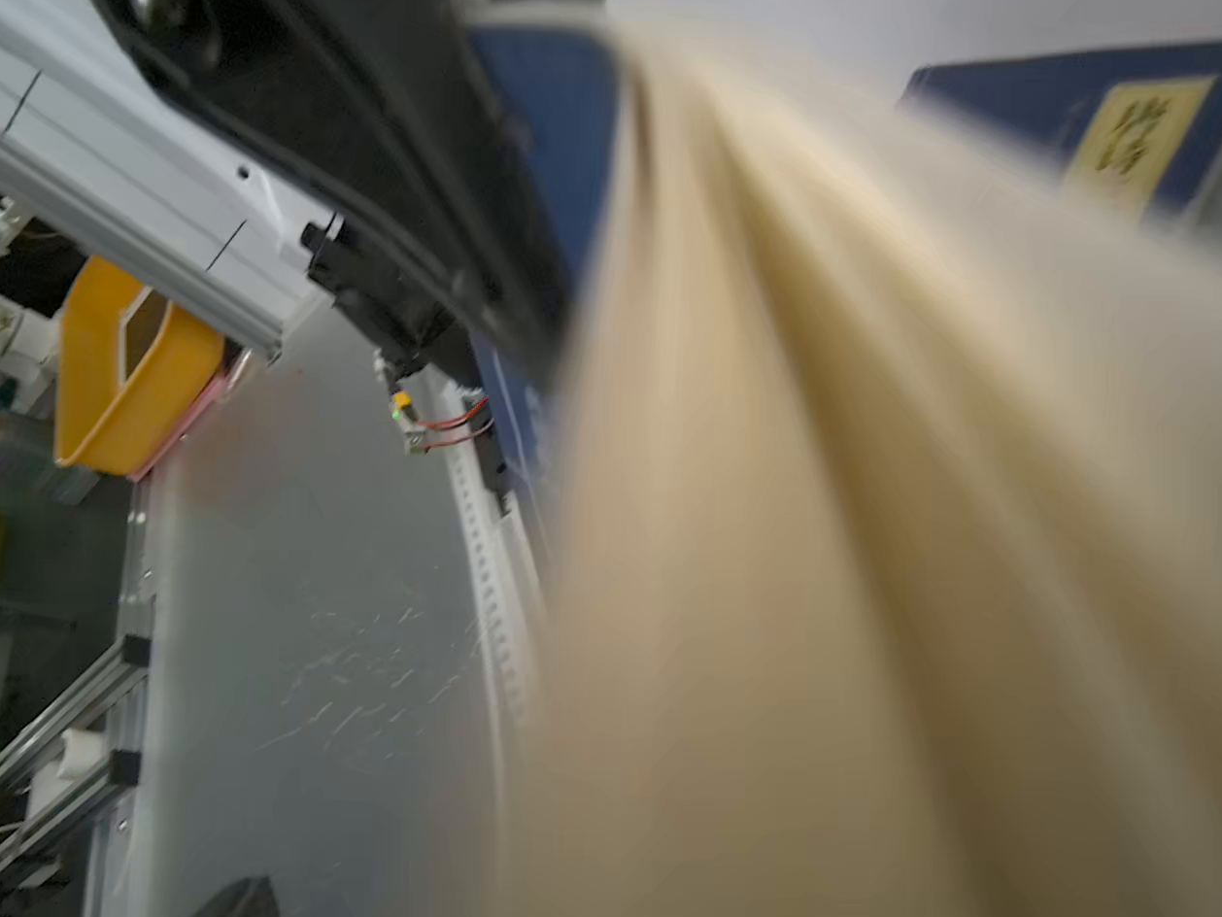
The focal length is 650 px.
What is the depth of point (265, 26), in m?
0.088
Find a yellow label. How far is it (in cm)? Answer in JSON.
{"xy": [1143, 118], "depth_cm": 24.5}
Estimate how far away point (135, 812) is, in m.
0.559
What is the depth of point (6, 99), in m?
0.511
